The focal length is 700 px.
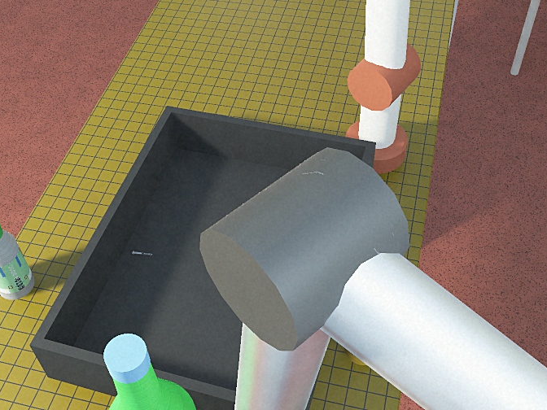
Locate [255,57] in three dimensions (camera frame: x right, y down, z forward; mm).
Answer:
(-30, -249, 1183)

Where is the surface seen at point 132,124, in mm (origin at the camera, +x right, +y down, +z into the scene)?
(-219, -124, 1082)

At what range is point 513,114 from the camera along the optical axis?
2.416m

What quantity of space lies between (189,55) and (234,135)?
10.76 inches

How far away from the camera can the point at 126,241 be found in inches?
36.31

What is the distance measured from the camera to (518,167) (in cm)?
225.6

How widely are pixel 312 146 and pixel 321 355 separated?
0.597m

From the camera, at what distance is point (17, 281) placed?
85.4cm

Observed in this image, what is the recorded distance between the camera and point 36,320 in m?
0.855

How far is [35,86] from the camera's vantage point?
258.5 cm

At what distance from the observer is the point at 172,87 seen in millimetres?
1138

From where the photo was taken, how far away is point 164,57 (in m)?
1.191

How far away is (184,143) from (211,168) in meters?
0.059

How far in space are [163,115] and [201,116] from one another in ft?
0.180

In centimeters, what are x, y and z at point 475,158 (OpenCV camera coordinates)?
(64.9, -15.0, 228.6)

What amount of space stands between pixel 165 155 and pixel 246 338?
0.653m

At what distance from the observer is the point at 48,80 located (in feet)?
8.544

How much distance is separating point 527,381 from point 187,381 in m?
0.470
